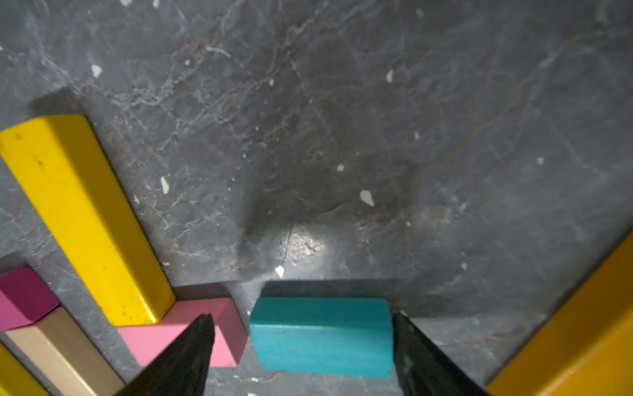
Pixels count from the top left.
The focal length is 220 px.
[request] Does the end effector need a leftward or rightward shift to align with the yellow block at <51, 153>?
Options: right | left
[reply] left
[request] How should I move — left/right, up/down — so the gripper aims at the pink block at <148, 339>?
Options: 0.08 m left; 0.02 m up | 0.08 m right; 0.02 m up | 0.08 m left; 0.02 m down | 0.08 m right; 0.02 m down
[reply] 0.08 m left; 0.02 m down
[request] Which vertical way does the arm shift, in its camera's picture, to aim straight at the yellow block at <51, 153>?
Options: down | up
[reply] up
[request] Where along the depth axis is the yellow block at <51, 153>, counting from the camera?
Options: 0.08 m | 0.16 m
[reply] 0.08 m
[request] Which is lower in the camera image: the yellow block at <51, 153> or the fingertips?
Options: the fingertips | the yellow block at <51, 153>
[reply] the fingertips
